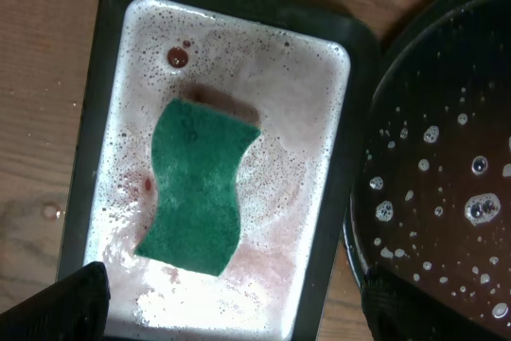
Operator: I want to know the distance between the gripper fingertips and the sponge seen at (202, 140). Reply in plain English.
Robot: Distance from the claw tips to the sponge seen at (202, 140) is estimated at 5 inches.
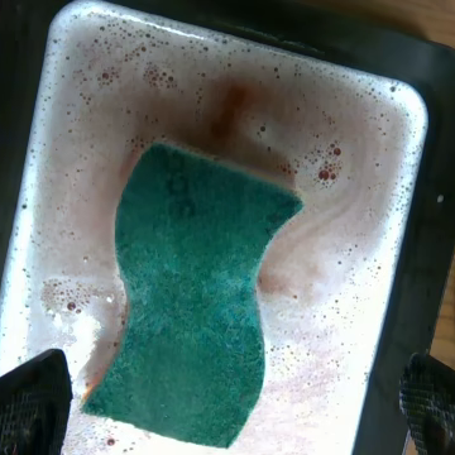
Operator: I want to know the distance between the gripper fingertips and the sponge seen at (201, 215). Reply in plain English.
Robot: Distance from the claw tips to the sponge seen at (201, 215) is estimated at 4 inches.
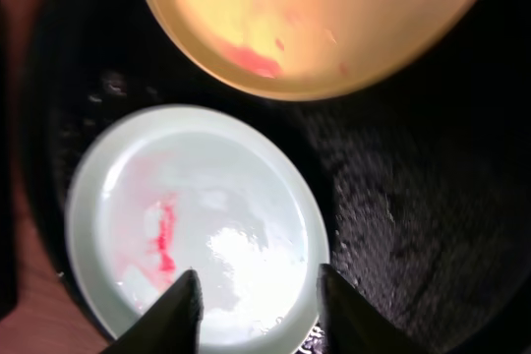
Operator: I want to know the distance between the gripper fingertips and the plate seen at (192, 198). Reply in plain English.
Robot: Distance from the claw tips to the plate seen at (192, 198) is estimated at 5 inches.
